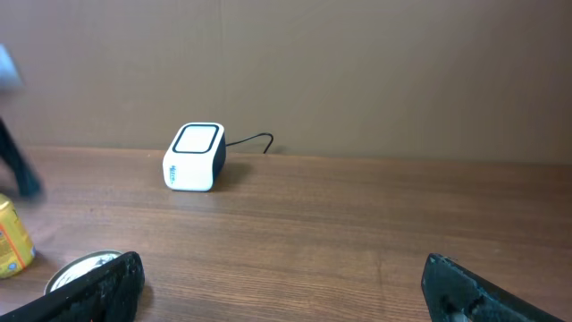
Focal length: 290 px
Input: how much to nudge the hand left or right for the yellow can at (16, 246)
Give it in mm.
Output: left by 315
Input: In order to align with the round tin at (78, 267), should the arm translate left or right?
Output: left
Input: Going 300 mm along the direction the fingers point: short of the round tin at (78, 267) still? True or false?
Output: false
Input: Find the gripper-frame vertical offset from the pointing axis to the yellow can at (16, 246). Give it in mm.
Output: down by 162
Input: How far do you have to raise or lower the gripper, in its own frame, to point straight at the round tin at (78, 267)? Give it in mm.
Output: down by 161
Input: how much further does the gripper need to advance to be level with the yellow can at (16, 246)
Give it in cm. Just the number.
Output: 19.1
